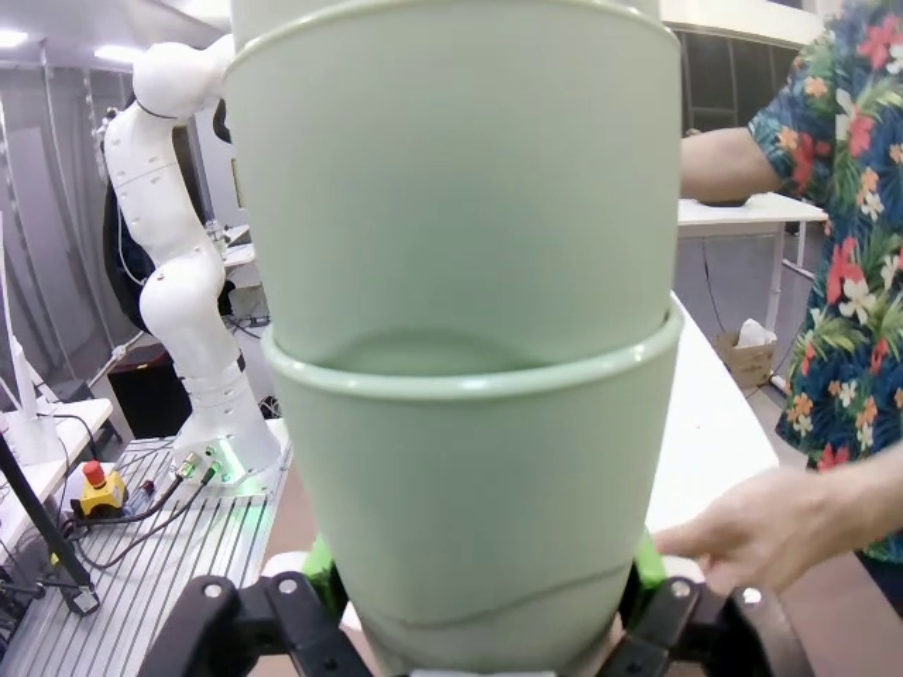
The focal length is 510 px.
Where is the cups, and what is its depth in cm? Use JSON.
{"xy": [459, 354], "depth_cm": 6.5}
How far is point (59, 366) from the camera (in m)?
3.090
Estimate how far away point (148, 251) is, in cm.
69.3
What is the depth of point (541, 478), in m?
0.071
